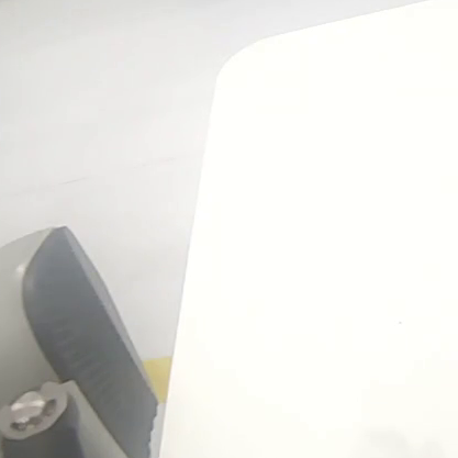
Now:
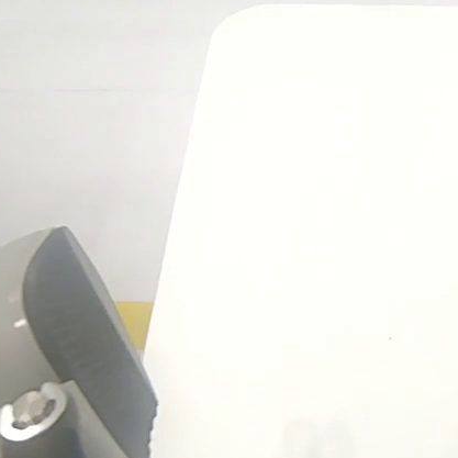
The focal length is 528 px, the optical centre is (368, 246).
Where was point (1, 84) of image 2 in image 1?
[82, 171]
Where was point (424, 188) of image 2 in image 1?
[423, 176]
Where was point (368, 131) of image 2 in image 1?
[364, 133]
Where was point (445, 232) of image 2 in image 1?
[447, 214]
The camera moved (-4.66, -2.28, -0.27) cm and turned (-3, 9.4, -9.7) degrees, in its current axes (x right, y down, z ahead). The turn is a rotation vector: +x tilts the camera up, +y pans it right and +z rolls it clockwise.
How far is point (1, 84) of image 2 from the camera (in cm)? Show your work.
In image 1: (82, 171)
Lens distortion: too large to triangulate
Estimated depth ≈ 135.2 cm
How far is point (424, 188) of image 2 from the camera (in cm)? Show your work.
In image 1: (423, 176)
Lens distortion: small
With the camera's turn undone = (423, 176) rotated by (3, -9.4, 9.7) degrees = (350, 151)
Disparity in x = 350 − 424 = -74 px
Pixels from centre = 350 − 368 = -18 px
Depth = (focal length × move right − pixels from centre × move ahead) / disparity = (528 × (-4.66) − (-18) × (-0.27)) / (-74) = (-2460.48 − 4.86) / (-74) = -2465.34 / (-74) = 33.3 cm
